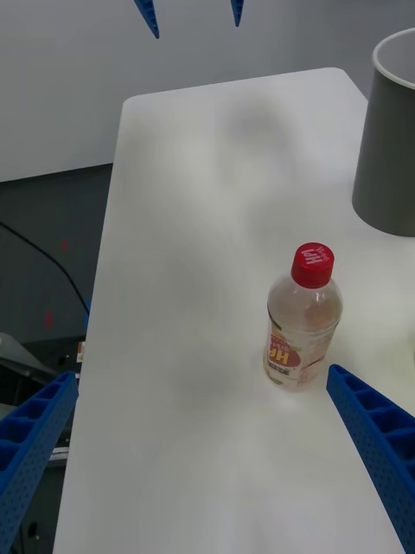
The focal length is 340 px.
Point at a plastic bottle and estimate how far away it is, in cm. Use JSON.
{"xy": [301, 329], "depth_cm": 29.7}
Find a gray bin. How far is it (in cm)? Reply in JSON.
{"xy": [393, 138], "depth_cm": 43.7}
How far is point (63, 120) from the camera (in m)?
1.804
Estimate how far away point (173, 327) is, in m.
0.478
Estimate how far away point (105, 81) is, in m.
1.673
